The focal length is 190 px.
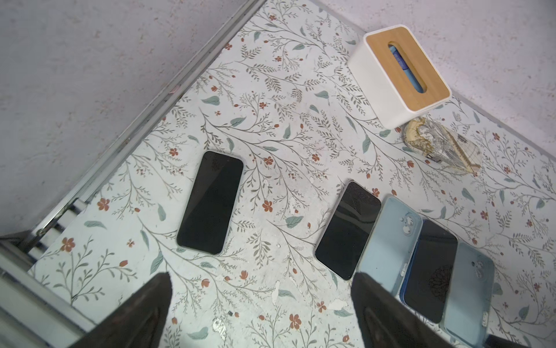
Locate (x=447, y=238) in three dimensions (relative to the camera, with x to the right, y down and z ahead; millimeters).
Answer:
(327, 111, 347)

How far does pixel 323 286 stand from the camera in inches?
12.00

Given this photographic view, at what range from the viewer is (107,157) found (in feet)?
1.036

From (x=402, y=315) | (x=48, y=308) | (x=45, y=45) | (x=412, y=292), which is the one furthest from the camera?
(x=412, y=292)

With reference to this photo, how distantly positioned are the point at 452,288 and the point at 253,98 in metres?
0.471

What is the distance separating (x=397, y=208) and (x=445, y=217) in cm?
10.0

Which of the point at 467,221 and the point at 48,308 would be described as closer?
the point at 48,308

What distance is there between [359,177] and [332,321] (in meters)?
0.226

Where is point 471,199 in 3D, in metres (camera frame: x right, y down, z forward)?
(0.413, 0.050, 0.388)

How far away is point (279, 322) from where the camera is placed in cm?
28.3

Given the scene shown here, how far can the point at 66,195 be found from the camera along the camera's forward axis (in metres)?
0.294

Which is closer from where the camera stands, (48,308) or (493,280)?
(48,308)

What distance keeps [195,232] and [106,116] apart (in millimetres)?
245

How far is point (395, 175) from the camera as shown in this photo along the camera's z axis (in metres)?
0.377

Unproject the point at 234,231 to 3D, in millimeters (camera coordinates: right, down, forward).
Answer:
(-47, 88, 307)

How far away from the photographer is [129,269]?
0.273 meters

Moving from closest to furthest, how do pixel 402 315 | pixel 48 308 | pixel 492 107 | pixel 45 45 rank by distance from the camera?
pixel 402 315 → pixel 45 45 → pixel 48 308 → pixel 492 107

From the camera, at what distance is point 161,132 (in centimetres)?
33.5

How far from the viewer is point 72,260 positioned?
0.265 m

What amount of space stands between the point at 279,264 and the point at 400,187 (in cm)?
26.9

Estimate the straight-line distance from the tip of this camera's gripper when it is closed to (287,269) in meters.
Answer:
0.231

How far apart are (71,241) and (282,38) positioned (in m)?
0.502

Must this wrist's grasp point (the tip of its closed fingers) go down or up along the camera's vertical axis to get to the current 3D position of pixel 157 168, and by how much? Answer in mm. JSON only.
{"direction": "up", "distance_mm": 56}

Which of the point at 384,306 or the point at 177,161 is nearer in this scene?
the point at 384,306

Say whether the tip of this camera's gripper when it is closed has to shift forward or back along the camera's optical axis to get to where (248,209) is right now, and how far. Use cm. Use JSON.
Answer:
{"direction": "forward", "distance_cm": 22.4}

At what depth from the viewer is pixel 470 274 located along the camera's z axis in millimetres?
345

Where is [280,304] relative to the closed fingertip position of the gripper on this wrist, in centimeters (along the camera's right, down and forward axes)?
(2.3, 13.3, 19.4)
